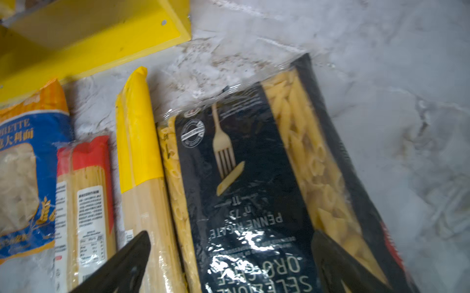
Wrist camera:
How far apart sideways are the gripper tips and the navy bag at pixel <249, 177>, and in what direction in inches? -> 0.7 inches to the right
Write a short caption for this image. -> Packs of pasta lined up on a marble-patterned surface.
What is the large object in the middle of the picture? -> A bag of penne pasta
Teleop check — nudging the hand 1.5 inches forward, would it still be short of the navy bag at pixel <249, 177>? -> Yes
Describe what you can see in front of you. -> Several packages are laid out in a row on a pale, marble-patterned surface, the largest being a bag with a big black label and a fork design. Beside it are slimmer packs with yellow and red tops and a blue and orange bag. Part of something yellow shows at the upper left, and dark gripper tips are at the bottom edge.
